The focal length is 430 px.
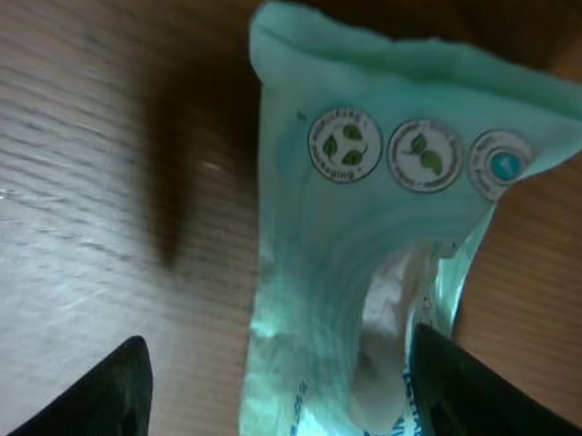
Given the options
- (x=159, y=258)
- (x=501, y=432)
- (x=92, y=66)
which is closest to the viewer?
(x=501, y=432)

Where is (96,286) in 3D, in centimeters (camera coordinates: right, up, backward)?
(-5.2, -1.9, -11.2)

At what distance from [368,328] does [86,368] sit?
0.081 m

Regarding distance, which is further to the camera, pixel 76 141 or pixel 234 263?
pixel 234 263

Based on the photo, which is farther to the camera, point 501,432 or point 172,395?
point 172,395

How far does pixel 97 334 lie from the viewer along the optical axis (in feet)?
0.384

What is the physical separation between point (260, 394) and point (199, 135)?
3.08 inches

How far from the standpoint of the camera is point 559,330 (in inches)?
6.28

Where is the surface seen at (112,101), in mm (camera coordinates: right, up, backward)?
(-41, 27, -97)

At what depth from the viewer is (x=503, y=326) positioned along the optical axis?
15.2cm

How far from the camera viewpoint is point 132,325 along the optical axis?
0.388 ft

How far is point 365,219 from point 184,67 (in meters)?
0.056

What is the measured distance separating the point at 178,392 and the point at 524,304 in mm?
120

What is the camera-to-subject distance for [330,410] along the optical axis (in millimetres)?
116

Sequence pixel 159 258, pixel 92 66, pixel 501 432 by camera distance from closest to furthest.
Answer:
pixel 501 432
pixel 92 66
pixel 159 258

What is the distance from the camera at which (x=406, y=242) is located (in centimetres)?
10.5

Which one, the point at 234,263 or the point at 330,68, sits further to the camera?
the point at 234,263

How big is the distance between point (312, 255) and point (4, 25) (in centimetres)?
8.6

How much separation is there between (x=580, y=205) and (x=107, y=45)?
0.480 feet

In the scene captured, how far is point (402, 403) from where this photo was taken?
0.362 feet

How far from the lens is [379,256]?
105mm

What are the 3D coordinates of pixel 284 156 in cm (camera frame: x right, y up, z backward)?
(-0.2, 1.5, -10.3)

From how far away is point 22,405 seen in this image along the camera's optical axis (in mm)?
119
